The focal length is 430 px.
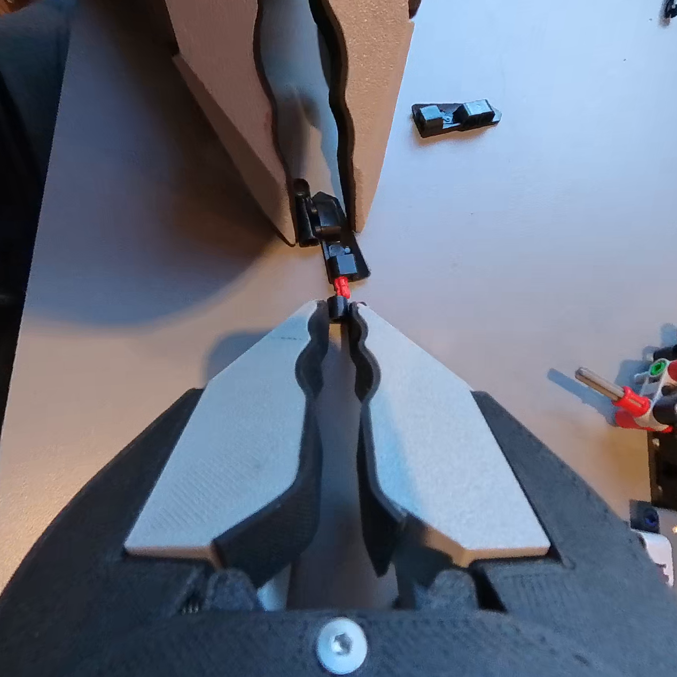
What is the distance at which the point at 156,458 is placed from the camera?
7.8cm

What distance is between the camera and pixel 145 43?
0.595ft

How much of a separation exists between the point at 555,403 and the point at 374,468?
0.11 m

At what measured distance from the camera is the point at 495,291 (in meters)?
0.17

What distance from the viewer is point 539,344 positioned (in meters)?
0.16

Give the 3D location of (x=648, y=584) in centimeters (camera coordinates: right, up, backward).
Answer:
(4.3, -3.4, -5.9)

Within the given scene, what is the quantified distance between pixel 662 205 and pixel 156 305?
0.21 m

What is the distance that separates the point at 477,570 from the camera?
6.2cm

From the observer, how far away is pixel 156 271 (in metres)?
0.15

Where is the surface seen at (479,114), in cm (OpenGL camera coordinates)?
(5.8, 9.2, -17.9)

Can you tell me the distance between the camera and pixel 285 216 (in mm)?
150

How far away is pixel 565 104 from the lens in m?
0.20

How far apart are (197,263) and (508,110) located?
5.84 inches

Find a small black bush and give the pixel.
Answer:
[339,306]
